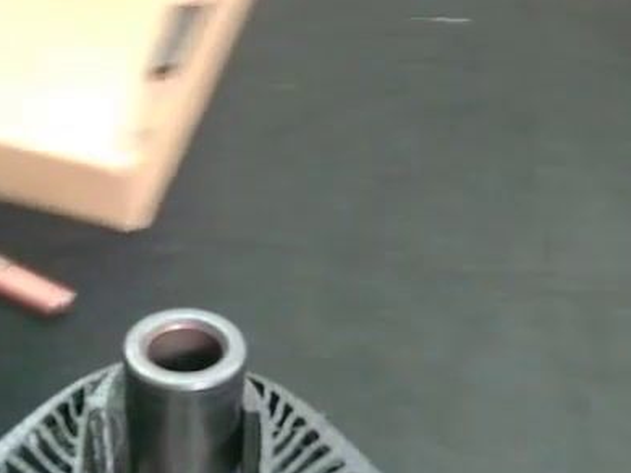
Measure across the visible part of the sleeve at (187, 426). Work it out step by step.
Physical size ≈ 1.8 cm
Opposite edges: (128, 426), (243, 426)
Size in the image = 243 − 128 = 115 px
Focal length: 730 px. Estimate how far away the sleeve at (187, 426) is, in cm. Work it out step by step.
Depth = focal length × physical size ÷ size in the image = 730 × 1.8 ÷ 115 = 11.4 cm
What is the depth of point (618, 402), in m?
0.257
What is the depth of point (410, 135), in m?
0.316
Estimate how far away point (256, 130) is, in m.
0.317
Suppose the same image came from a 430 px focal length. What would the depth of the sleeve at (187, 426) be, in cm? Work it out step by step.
Depth = focal length × physical size ÷ size in the image = 430 × 1.8 ÷ 115 = 6.7 cm
